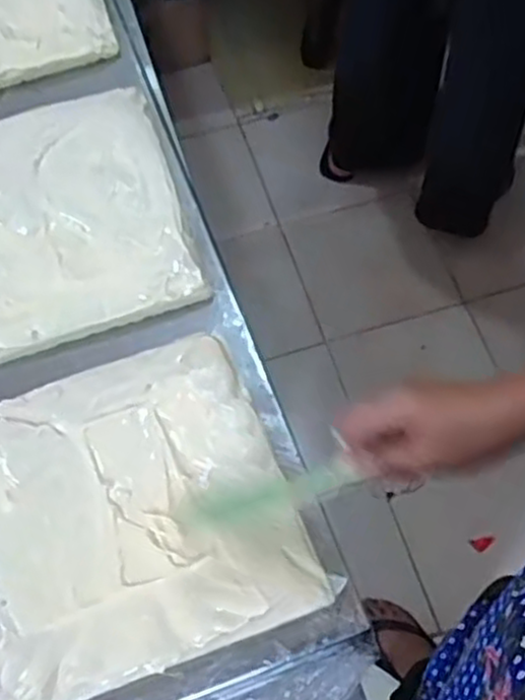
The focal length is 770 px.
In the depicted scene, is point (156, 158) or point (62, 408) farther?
point (156, 158)

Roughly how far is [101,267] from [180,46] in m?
1.42

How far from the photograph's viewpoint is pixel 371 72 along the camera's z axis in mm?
1609

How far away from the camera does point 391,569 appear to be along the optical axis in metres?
1.33

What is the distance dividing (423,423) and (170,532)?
212mm

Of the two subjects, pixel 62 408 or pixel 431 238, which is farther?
pixel 431 238

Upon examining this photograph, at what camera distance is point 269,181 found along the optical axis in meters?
1.82

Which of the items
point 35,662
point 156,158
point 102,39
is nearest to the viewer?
point 35,662

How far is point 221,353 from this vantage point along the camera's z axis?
2.148ft

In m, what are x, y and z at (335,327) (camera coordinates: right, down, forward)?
(0.170, -0.050, 1.808)

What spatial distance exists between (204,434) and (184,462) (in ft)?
0.09

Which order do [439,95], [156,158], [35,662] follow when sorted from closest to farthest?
[35,662]
[156,158]
[439,95]

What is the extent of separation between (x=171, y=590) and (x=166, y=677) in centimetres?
6.1

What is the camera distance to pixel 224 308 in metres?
0.69

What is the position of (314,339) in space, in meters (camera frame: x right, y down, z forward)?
(0.107, -0.019, 1.598)

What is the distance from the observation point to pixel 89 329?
0.68 meters

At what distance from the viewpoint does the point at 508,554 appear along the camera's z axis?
54.18 inches

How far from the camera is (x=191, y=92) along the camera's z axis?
187.5 cm

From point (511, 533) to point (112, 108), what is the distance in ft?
3.32

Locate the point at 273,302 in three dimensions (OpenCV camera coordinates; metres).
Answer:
(0.024, -0.095, 1.636)

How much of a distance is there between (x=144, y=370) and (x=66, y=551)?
6.44 inches

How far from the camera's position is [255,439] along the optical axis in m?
0.62
